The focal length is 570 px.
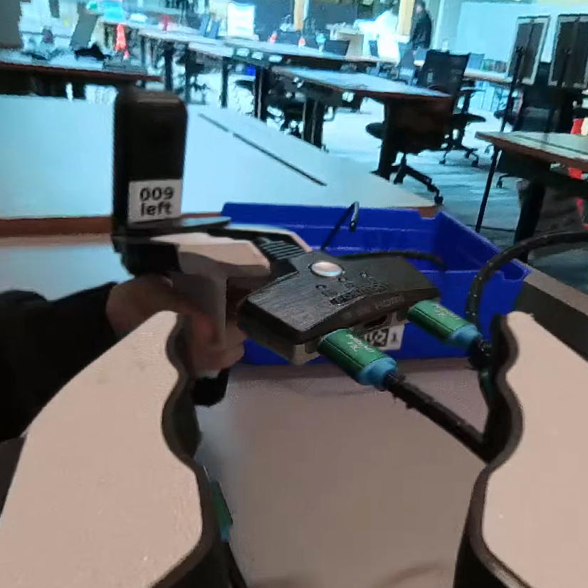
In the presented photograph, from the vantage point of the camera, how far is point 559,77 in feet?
9.350

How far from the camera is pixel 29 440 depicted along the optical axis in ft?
0.298

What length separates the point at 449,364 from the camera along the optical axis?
22.86 inches

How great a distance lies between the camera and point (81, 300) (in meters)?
0.391

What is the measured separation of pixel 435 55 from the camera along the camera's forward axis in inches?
173.65

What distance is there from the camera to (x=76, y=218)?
841mm

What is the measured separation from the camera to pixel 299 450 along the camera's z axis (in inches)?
17.19

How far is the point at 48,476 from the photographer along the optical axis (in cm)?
8.3
